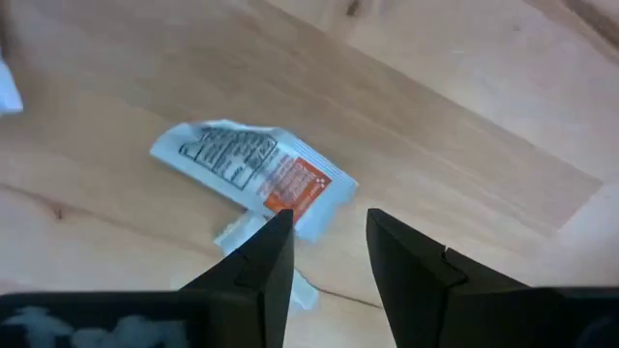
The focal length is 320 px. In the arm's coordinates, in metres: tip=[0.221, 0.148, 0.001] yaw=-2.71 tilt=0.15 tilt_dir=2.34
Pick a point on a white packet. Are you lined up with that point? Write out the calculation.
White packet: at (250, 160)
Spot straight below the gripper: (333, 205)
Gap right in the picture ≈ -0.029 m
Gap up in the picture ≈ 0.020 m
Picture right, in the arm's axes = (cos(yaw), sin(yaw)) = (cos(-2.71), sin(-2.71)) = (-0.908, -0.418)
Picture up, in the arm's axes = (-sin(yaw), cos(yaw)) = (0.418, -0.908)
Move = gap right × picture right + gap up × picture up = -0.029 × (-0.908, -0.418) + 0.020 × (0.418, -0.908) = (0.035, -0.006) m
Goal = tip + move = (0.221, 0.148) + (0.035, -0.006) = (0.256, 0.142) m
Length of the move = √(0.035² + (-0.006)²) = 0.036 m
Lined up (within 0.02 m)? 0.036 ≥ 0.02, so no
